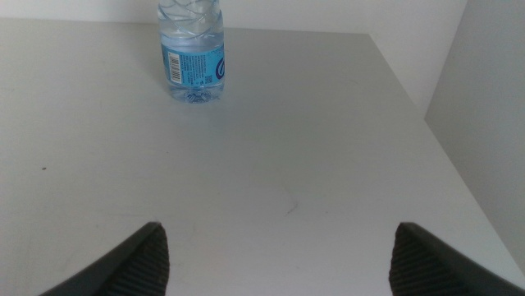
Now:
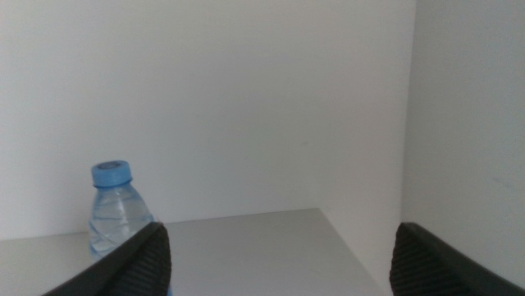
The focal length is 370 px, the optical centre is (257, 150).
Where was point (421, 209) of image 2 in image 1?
[474, 44]
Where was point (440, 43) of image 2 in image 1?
out of view
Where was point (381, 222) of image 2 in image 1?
[428, 57]
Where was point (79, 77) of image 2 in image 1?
out of view
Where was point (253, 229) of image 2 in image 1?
[303, 43]
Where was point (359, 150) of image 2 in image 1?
out of view
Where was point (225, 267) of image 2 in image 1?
[276, 68]
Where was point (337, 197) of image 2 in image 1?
[391, 24]
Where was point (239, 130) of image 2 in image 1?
out of view
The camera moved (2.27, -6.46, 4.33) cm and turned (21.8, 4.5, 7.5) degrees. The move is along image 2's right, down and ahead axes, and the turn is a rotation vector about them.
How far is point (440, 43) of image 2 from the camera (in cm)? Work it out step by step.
In image 1: out of view, so can't triangulate
Depth by eye ≈ 50.0 cm
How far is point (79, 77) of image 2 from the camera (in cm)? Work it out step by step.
In image 1: out of view, so can't triangulate
Depth by eye ≈ 49.1 cm
